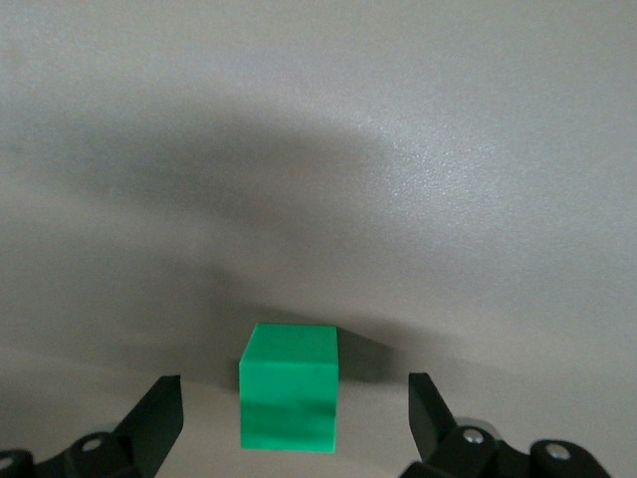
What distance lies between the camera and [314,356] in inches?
5.46

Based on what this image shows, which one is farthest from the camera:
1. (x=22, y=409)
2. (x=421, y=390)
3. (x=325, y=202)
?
(x=22, y=409)

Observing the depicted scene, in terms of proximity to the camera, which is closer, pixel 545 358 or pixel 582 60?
pixel 582 60

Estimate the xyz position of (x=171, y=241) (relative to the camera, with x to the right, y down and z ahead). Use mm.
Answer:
(-61, 0, 158)

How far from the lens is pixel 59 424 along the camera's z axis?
0.176 metres

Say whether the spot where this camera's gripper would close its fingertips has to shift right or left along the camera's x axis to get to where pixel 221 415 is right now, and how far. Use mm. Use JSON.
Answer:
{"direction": "left", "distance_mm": 34}

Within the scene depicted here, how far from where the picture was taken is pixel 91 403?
0.569ft

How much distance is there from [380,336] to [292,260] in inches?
1.96

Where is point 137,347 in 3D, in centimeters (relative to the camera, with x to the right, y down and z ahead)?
(-8.0, 4.7, 16.7)

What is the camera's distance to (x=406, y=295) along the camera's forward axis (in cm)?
16.0

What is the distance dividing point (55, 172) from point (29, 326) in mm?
69

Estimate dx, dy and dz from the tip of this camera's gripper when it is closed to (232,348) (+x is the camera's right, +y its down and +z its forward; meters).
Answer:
(-0.028, -0.013, 0.003)

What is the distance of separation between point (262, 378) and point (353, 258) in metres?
0.058

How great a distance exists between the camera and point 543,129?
0.146m

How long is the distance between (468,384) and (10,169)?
0.691 ft

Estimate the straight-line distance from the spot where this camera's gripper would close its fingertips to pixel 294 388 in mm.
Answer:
32

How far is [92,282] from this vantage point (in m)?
0.162

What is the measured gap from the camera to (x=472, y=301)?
16.0 centimetres

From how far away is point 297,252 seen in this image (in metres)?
0.157

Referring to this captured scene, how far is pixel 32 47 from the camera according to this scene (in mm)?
144

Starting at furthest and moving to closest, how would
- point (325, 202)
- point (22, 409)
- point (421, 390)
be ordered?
point (22, 409)
point (325, 202)
point (421, 390)

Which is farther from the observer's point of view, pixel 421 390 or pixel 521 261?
pixel 521 261

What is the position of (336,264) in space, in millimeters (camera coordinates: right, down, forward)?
(6, 10, 158)

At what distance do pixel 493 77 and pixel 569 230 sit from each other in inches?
2.67

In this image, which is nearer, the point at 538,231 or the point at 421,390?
the point at 421,390

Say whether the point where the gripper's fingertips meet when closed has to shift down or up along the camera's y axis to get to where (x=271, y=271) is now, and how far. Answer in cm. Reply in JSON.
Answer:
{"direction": "up", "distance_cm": 4.7}

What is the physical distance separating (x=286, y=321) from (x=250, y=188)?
5.7cm
